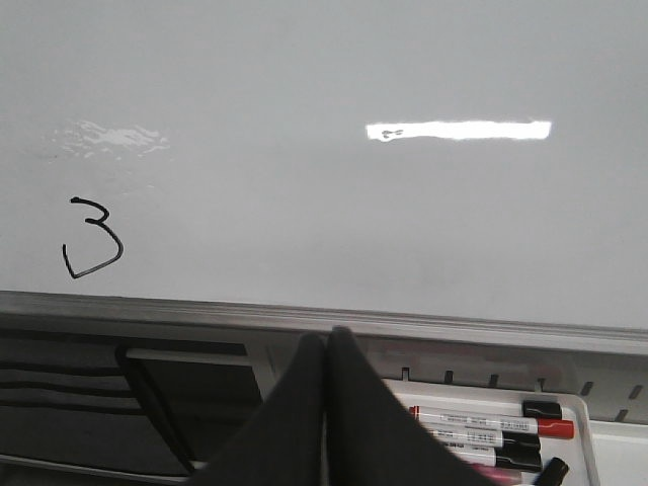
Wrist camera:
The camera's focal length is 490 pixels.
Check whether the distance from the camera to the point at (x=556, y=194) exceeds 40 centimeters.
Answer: No.
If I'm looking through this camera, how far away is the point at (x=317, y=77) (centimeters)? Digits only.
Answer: 34.0
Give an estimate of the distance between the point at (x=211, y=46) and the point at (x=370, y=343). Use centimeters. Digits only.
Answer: 24.6
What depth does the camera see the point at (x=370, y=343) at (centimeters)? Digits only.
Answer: 38.0
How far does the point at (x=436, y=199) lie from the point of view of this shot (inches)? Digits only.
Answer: 13.5
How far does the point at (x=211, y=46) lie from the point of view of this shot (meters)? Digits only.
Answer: 0.350
